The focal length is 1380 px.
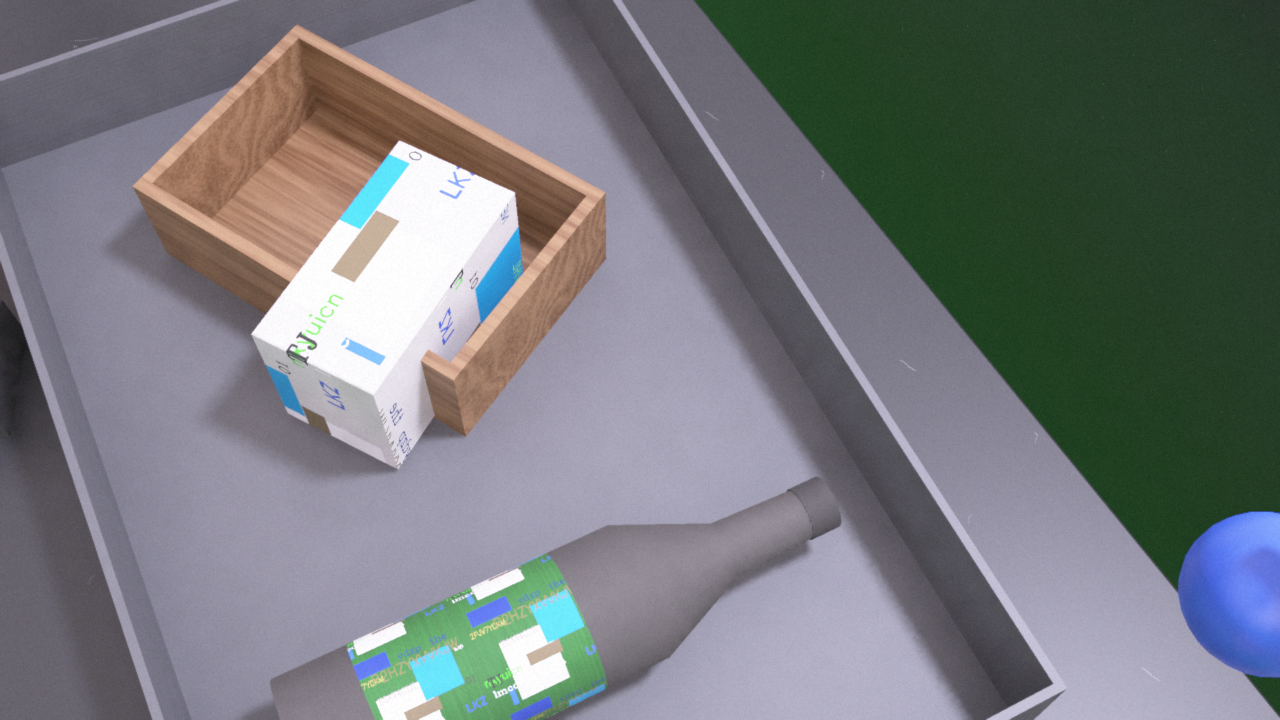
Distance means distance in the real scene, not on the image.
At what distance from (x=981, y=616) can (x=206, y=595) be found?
1.372ft

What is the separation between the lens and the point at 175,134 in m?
0.911

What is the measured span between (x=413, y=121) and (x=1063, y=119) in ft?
1.601

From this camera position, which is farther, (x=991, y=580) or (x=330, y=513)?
(x=330, y=513)

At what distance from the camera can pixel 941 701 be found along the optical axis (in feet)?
2.425

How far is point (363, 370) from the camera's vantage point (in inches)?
28.27

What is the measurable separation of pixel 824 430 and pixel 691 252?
0.145 meters

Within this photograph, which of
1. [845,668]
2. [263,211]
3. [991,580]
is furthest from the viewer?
[263,211]

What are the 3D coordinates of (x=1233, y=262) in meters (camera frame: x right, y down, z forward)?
(0.402, -0.066, 0.938)

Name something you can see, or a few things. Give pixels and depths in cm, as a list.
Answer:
- bottle [553,621]: 67.9 cm

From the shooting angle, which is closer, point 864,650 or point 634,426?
point 864,650

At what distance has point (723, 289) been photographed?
860mm

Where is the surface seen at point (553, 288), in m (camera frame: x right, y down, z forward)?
(-0.051, -0.042, 0.812)

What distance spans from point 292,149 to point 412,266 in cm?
20.5

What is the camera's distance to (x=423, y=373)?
30.13 inches

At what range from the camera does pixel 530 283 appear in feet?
2.549

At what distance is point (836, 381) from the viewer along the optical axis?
78.1cm

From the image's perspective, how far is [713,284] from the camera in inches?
33.94
